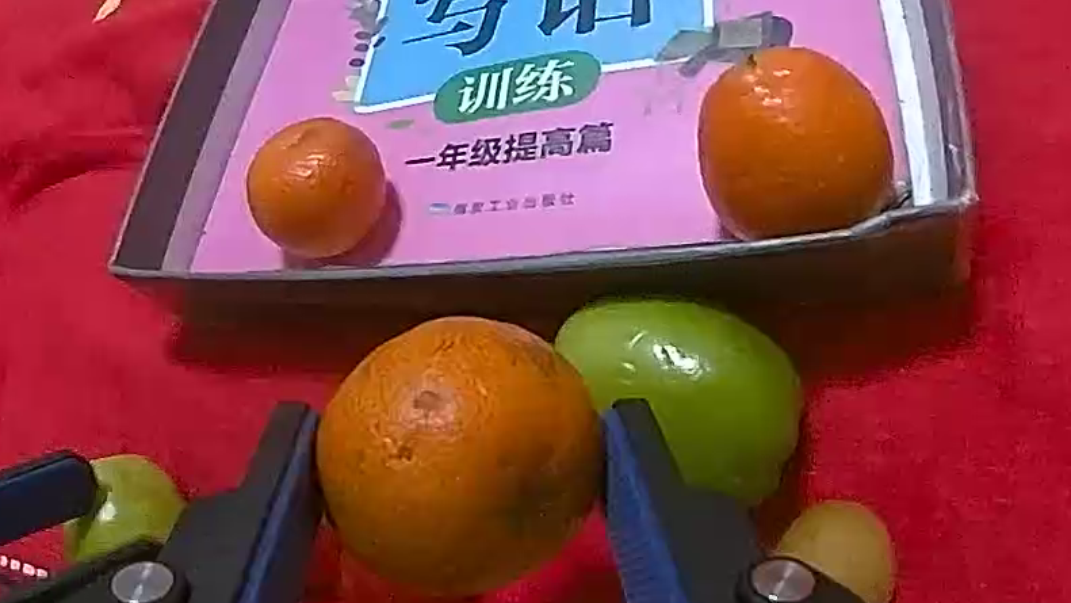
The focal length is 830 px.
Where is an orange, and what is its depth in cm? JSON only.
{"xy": [456, 443], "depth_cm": 10.2}
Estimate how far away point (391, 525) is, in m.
0.103
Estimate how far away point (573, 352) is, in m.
0.162
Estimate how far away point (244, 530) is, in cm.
8.8
